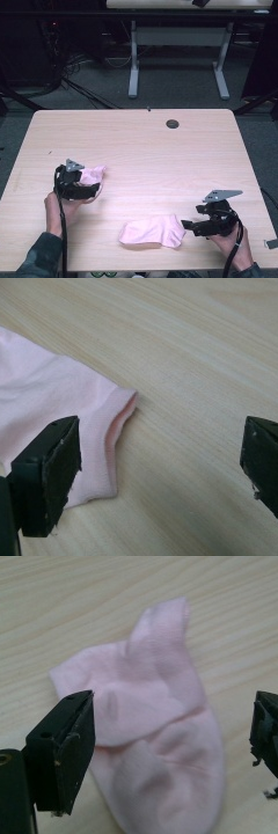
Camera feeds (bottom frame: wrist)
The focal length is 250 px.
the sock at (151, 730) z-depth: 14.0 cm
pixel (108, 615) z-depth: 18.2 cm
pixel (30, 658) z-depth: 16.6 cm
